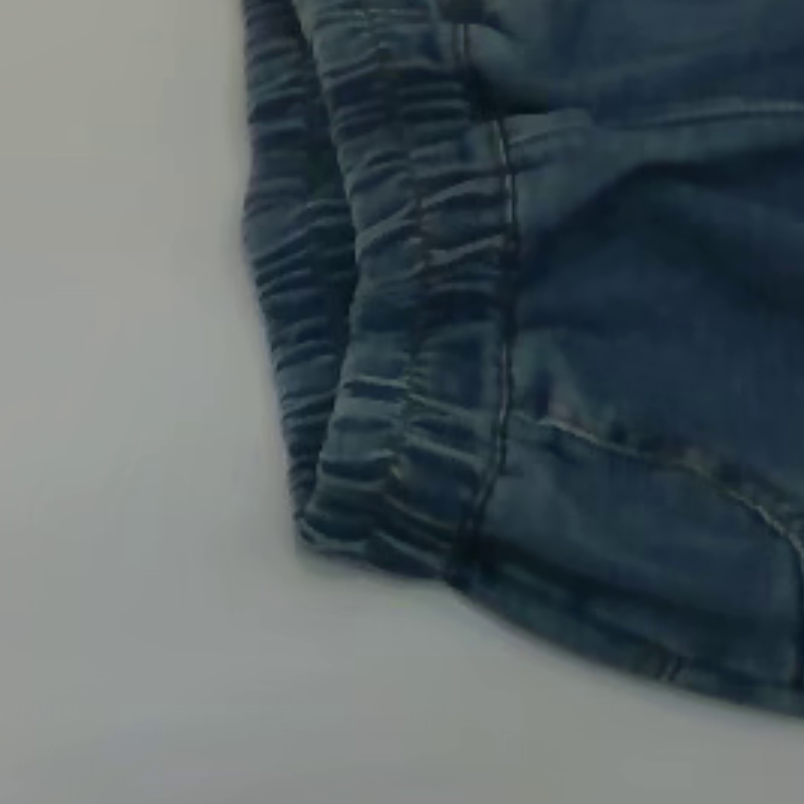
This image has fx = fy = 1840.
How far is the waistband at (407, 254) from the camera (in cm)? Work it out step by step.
Actual size: about 7.5 cm
Edge pixels: (251, 257), (516, 252)
Apparent size = sqrt((516 - 251)^2 + (257 - 252)^2) = 265 px
Distance = focal length * actual size / apparent size = 1840 * 7.5 / 265 = 52.1 cm
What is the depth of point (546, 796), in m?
0.44
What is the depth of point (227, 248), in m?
0.53
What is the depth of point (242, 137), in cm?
55.1
